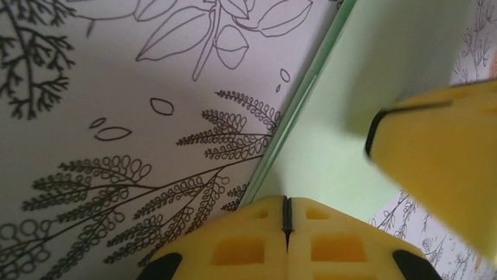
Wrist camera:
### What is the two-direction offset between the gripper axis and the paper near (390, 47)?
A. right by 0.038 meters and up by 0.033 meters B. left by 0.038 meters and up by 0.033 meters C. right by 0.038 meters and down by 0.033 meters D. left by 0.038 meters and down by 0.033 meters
A

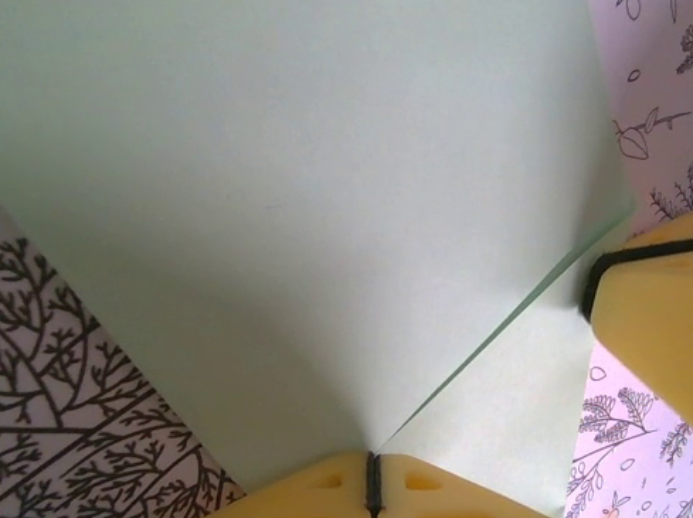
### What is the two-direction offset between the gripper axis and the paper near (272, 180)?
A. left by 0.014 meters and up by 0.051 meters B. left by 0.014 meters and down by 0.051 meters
A

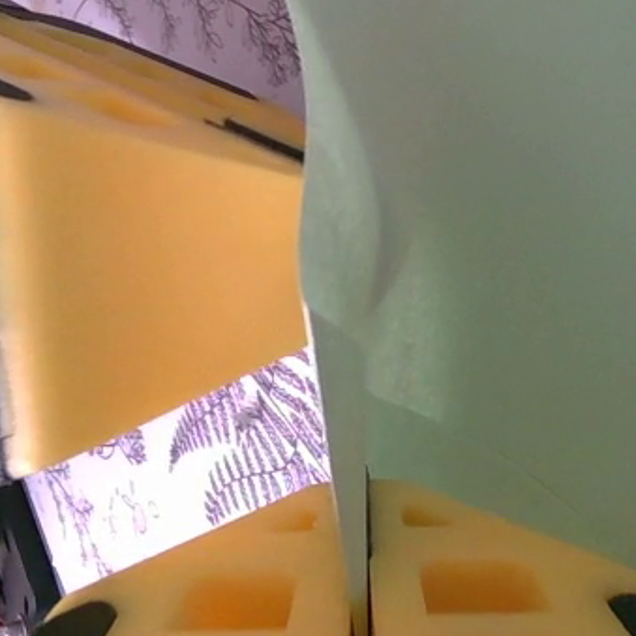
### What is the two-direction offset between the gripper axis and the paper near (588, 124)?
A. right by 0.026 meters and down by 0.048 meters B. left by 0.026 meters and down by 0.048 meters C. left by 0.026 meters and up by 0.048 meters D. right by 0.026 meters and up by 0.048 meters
D

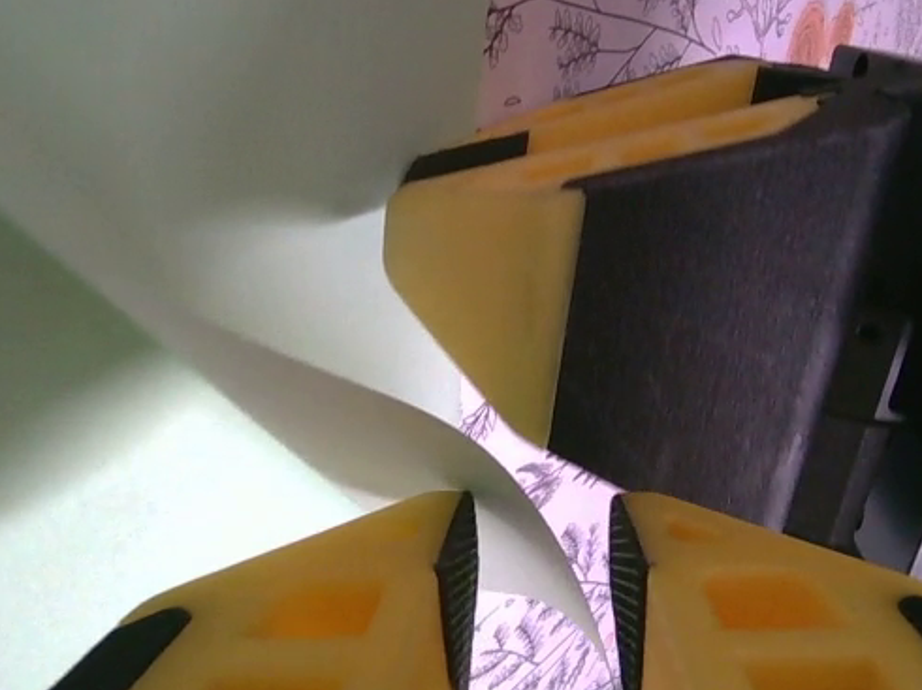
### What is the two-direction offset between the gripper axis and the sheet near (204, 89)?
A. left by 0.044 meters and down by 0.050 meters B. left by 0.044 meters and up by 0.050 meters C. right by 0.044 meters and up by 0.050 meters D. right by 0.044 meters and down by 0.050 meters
B

